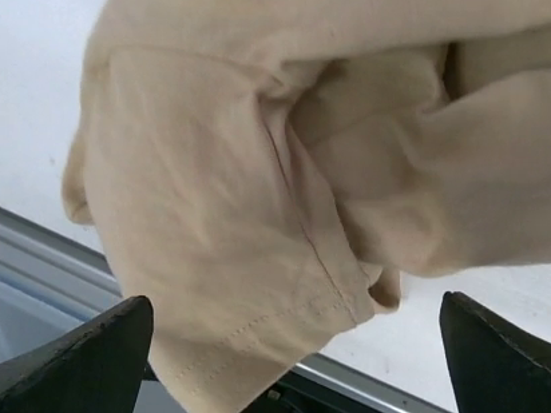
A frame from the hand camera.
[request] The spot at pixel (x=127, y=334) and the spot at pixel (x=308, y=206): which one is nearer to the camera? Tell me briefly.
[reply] Closer: the spot at pixel (x=127, y=334)
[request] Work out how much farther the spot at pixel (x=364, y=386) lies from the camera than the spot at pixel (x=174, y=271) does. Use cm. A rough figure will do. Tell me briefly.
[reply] By about 12cm.
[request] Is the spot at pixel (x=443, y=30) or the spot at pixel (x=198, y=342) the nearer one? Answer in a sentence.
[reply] That would be the spot at pixel (x=443, y=30).
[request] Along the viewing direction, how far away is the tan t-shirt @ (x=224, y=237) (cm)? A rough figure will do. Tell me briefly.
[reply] Somewhere near 17cm.
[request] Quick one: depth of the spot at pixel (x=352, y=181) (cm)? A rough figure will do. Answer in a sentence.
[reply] It's roughly 16cm from the lens.
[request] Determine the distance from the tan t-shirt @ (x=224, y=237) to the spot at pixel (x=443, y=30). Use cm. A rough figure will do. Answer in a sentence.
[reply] I get 9cm.
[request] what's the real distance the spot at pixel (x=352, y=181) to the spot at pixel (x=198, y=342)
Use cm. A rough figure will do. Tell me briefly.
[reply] 8cm or so.
